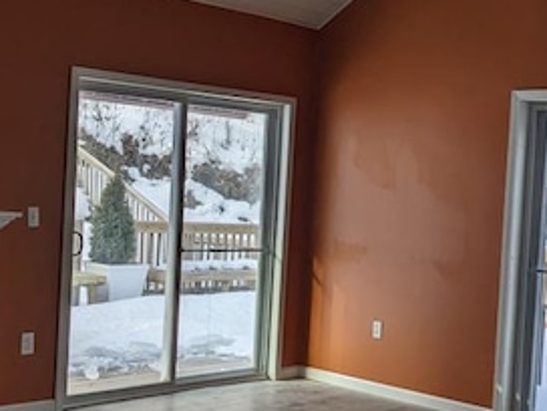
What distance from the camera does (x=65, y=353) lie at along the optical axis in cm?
542

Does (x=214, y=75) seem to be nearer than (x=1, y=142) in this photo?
No

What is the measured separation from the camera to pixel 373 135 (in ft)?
20.6

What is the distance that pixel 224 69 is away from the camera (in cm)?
606

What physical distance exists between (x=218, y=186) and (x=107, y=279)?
3.27 feet

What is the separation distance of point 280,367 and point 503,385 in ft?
5.37

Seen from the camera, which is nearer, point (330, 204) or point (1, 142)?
point (1, 142)

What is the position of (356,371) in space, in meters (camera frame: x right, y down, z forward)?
(0.56, 1.10, 6.36)

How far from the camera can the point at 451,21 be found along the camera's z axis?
5839 mm

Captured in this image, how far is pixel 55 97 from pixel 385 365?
2664mm

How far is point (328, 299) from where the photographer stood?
656 cm

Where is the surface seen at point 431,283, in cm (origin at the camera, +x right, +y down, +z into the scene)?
(98, 48, 595)

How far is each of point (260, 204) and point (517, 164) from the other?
179 cm

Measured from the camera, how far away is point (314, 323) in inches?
262

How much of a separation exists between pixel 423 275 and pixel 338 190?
0.89 meters

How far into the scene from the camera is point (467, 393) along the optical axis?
5.75m

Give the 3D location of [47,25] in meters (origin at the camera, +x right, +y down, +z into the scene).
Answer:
(-1.22, -0.97, 5.24)

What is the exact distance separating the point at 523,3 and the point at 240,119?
194 centimetres

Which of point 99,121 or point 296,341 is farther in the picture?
point 296,341

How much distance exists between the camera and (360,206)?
6.36 meters

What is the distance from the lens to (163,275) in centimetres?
595
